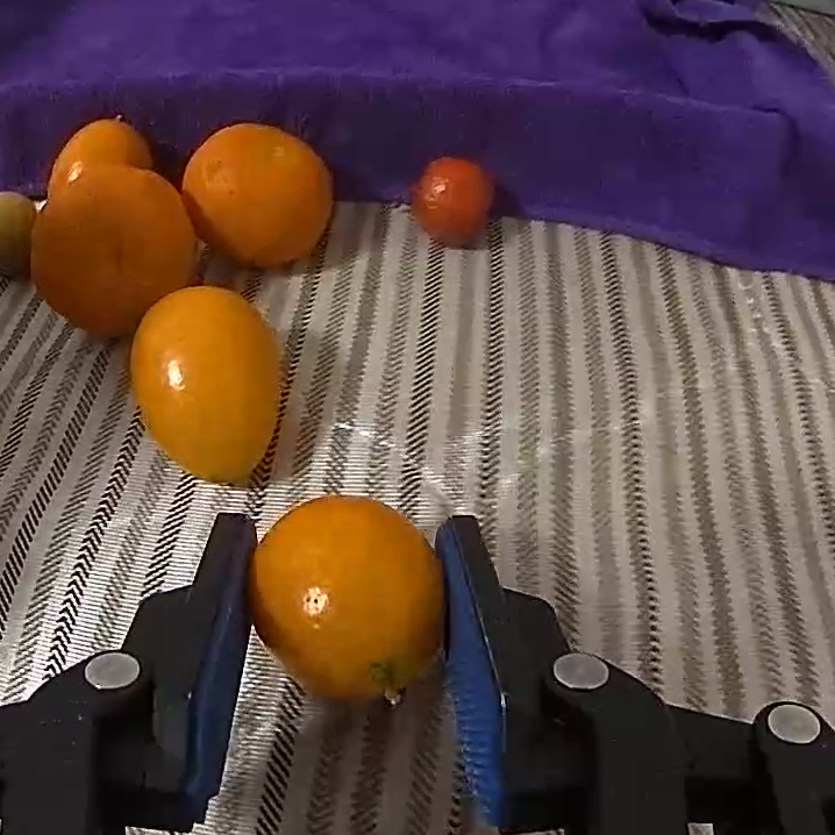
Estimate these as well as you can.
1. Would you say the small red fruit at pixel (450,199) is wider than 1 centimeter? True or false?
True
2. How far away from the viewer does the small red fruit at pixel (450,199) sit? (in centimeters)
That's 18.1 centimeters.
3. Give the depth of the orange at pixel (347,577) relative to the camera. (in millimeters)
About 98 millimeters from the camera.
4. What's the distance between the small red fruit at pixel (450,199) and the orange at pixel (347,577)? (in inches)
Close to 4.4 inches.
